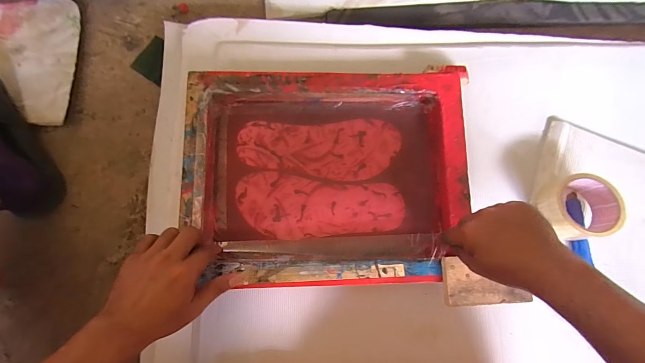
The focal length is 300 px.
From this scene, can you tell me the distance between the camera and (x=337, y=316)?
455 millimetres

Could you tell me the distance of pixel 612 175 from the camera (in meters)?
0.475

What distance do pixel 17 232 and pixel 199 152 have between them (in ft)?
1.076

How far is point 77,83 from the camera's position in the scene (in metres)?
0.519

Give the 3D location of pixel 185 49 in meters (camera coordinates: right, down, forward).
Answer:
(-0.222, -0.215, 0.495)

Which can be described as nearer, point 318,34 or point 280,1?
point 318,34

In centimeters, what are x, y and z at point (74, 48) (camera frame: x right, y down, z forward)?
(-42.9, -22.9, 52.6)

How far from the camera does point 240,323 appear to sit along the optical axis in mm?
434

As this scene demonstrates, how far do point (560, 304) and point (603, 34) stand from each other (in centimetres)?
61.7

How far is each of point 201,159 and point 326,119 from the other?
7.81 inches

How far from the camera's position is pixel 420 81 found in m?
0.464

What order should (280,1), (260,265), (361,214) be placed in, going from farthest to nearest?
(280,1) > (361,214) > (260,265)

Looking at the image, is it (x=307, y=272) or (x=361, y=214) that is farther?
(x=361, y=214)

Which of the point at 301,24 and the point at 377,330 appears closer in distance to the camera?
the point at 377,330

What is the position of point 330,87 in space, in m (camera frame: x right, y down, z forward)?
(0.012, -0.141, 0.458)

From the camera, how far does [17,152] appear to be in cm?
46.7

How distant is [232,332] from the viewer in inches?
16.98

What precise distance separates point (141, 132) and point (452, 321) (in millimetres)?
591

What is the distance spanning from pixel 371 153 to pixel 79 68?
0.518 meters

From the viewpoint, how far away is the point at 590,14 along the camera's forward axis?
60.0cm

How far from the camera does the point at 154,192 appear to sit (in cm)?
46.7

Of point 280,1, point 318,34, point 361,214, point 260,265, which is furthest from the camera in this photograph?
point 280,1

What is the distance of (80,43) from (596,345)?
0.811 meters
